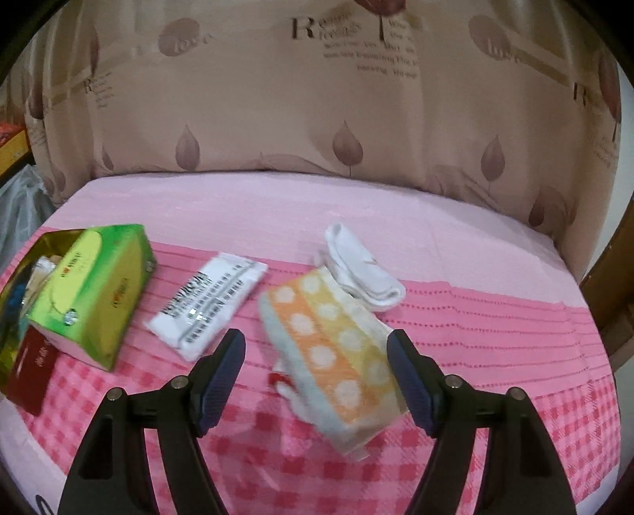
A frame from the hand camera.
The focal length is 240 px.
Estimate the physical length of the white sock @ x=365, y=269 from the picture.
Answer: ~8.4 centimeters.
Can you tell how far the white wipes packet @ x=210, y=301 is from the camera?
Answer: ~19.4 centimeters.
How far does the folded orange-and-yellow spotted towel @ x=337, y=357 lie from the point of view of this shot?
Answer: ~13.4 centimeters.
What is the direct line distance between the white sock @ x=365, y=269 and the folded orange-and-yellow spotted towel @ x=337, y=357?
Answer: ~7.4 centimeters.
Range to the white sock @ x=365, y=269?
Answer: ~18.3 centimeters.
